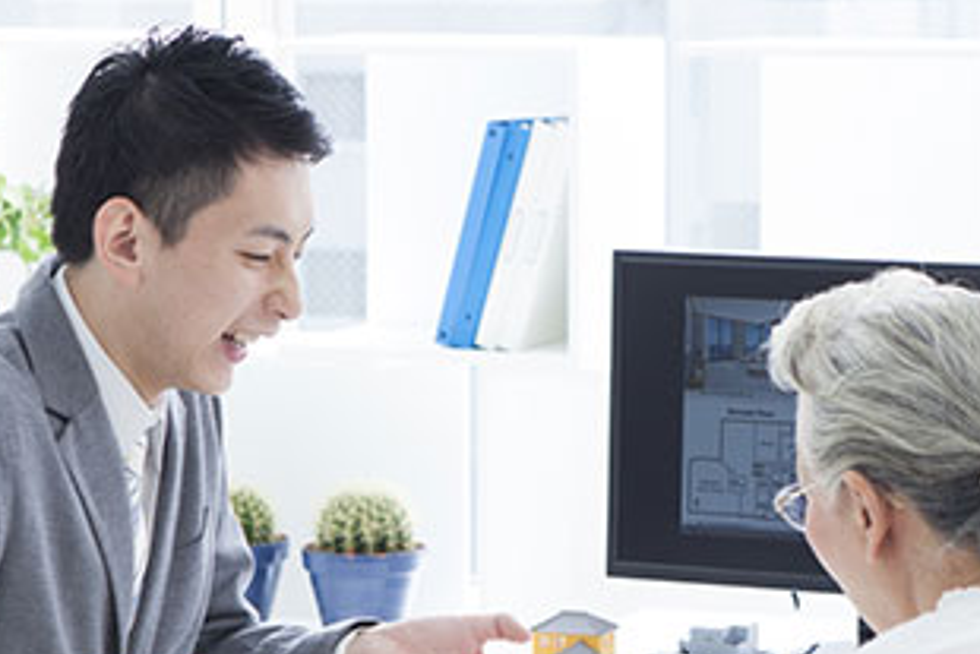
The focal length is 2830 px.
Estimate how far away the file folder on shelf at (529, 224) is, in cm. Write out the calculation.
Opposite edges: (565, 121), (508, 351)
Actual span ≈ 32.9 cm
Span in pixels = √((565 - 508)² + (351 - 121)²) = 237 px
Depth = focal length · actual span / span in pixels = 2830 · 32.9 / 237 = 392.9 cm
